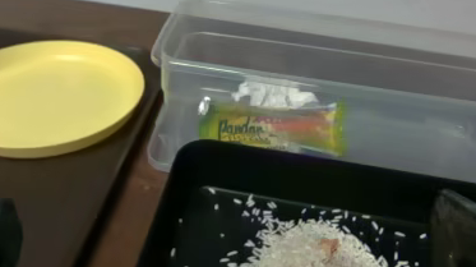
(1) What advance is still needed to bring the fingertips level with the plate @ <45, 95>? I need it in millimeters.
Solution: 289 mm
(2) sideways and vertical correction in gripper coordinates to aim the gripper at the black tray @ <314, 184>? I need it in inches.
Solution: 2.8 in right; 5.0 in down
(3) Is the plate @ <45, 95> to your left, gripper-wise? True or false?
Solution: true
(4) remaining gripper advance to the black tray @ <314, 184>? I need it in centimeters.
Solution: 17.5 cm
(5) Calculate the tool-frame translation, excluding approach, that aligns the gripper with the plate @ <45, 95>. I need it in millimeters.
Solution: 169 mm left; 112 mm down
